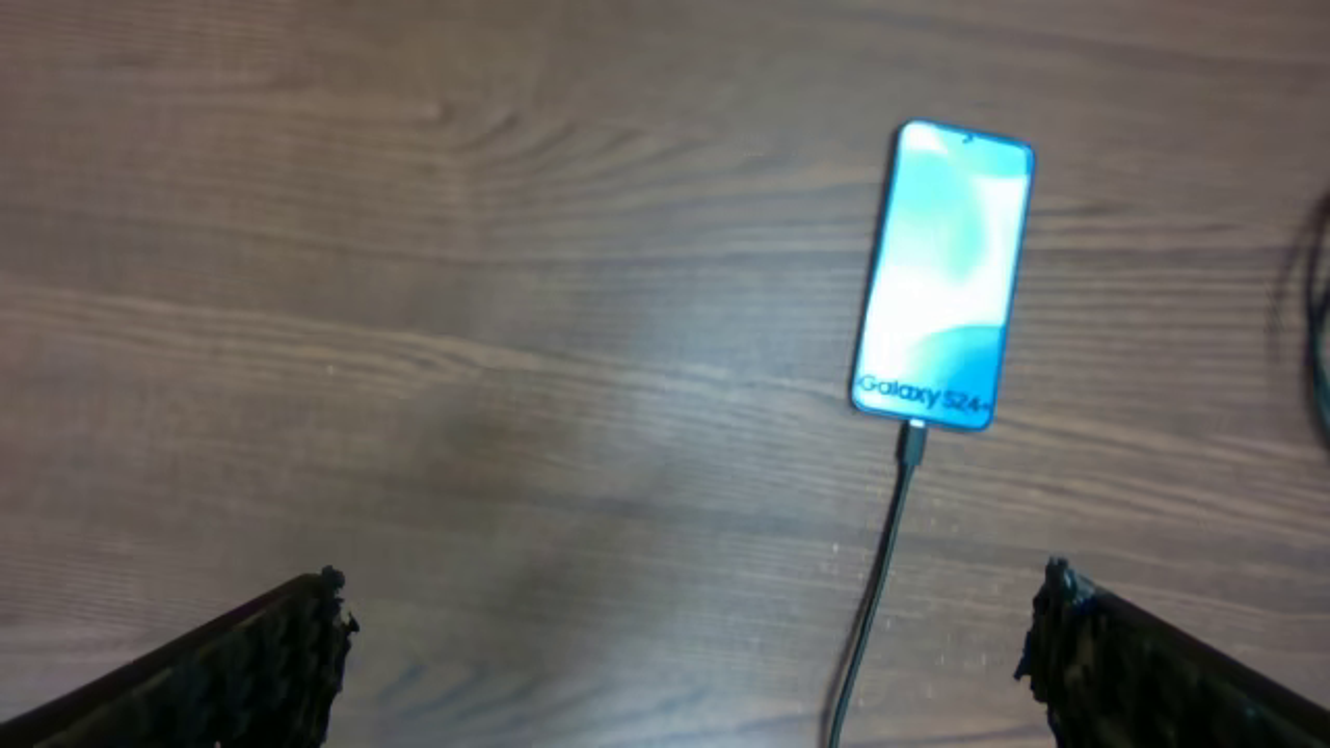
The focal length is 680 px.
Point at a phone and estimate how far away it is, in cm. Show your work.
Position in the image: (963, 173)
Opposite edges: (919, 417), (967, 131)
Apparent span = √((967 - 919)² + (417 - 131)²) = 290 px
Real span ≈ 15.6 cm
Depth = focal length · real span / apparent span = 680 · 15.6 / 290 = 36.6 cm
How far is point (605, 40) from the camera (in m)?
0.359
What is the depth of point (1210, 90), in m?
0.379
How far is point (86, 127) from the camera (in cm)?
33.9
